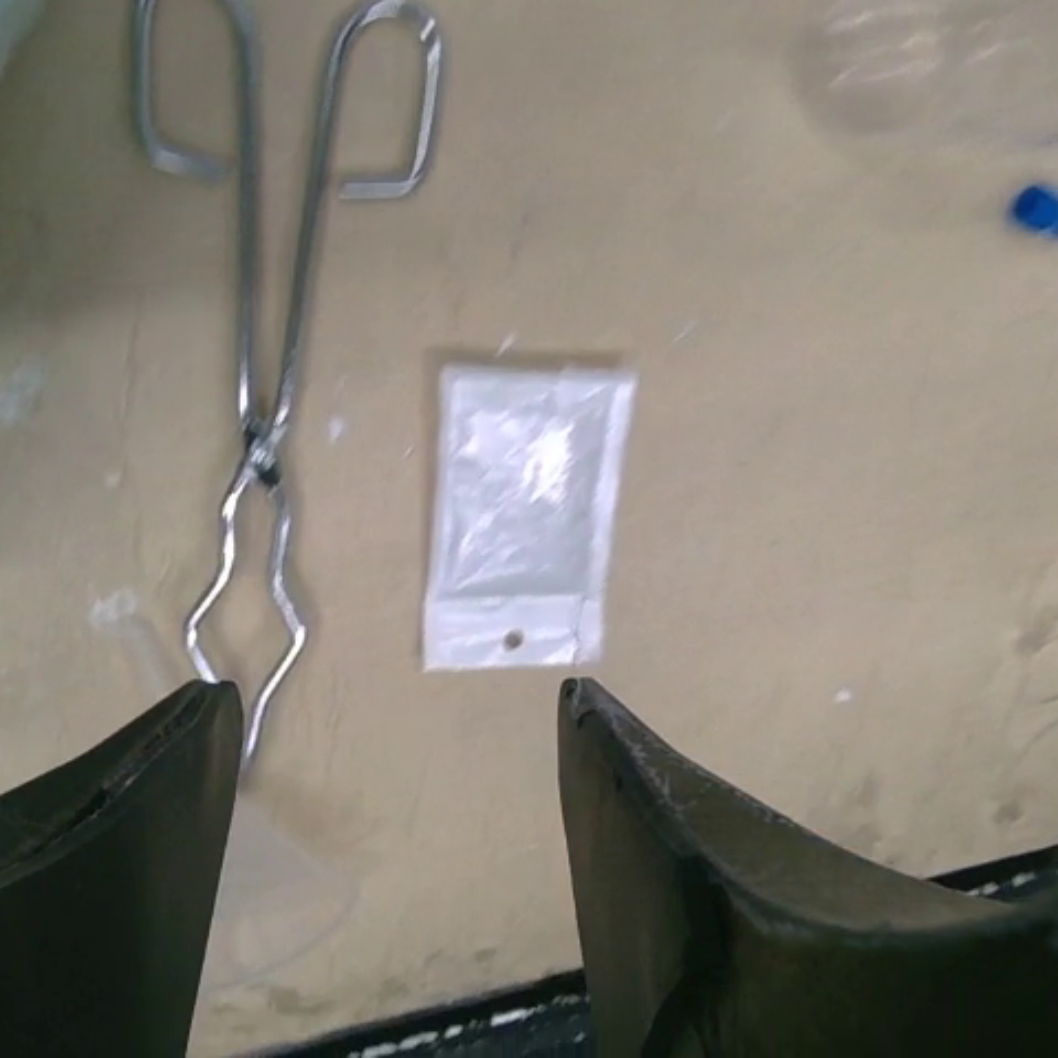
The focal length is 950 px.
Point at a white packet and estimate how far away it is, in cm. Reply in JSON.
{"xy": [532, 424], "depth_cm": 28.0}
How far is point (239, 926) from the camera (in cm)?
32.5
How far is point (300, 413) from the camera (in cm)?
26.9
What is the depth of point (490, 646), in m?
0.304
